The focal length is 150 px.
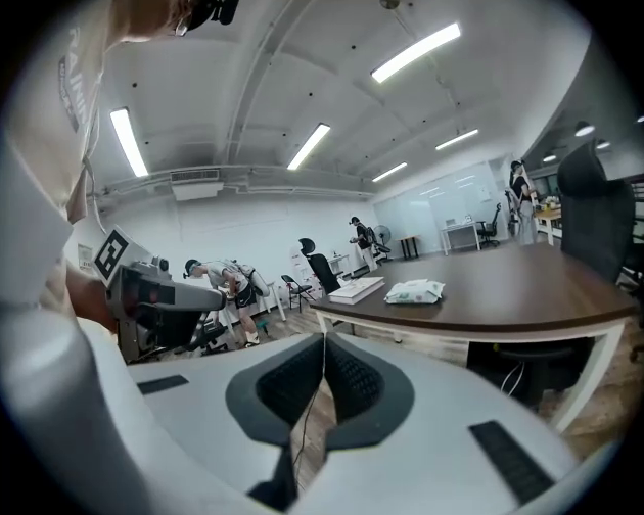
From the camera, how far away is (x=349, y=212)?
5.287m

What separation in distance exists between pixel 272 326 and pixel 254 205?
2795 mm

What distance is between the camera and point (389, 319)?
45.1 centimetres

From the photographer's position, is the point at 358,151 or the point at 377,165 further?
the point at 377,165

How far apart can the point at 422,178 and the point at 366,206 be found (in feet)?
7.681

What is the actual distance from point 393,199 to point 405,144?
2043 millimetres

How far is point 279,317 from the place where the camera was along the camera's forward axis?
2.845 meters

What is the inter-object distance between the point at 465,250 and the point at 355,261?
10.926ft

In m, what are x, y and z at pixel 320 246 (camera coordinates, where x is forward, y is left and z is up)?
(4.367, 0.043, 0.305)

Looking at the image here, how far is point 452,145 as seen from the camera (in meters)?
3.250

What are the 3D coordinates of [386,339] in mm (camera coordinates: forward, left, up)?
(1337, -632, -807)

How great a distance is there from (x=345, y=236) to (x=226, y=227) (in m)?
3.430

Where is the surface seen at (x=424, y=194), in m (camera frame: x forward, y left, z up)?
(4.379, -3.429, 2.115)

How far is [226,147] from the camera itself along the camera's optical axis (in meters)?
2.150

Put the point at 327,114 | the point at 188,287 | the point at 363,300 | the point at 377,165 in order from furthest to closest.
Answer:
the point at 377,165, the point at 327,114, the point at 363,300, the point at 188,287

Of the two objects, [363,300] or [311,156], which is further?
[311,156]

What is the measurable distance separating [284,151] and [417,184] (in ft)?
14.266

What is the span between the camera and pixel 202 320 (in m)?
0.174

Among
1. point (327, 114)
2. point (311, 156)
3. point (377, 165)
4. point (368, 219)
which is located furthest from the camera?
point (368, 219)

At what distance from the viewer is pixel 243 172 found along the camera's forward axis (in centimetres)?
283.7

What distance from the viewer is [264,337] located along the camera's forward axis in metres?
2.107

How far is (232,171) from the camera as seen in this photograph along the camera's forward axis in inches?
106.62

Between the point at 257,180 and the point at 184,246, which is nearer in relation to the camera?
the point at 184,246
